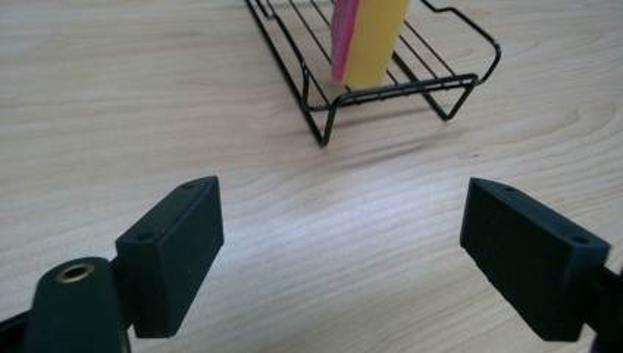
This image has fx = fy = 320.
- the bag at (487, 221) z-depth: Not visible
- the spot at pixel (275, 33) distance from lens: 27.8 cm
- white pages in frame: No
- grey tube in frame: No
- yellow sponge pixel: (373, 37)
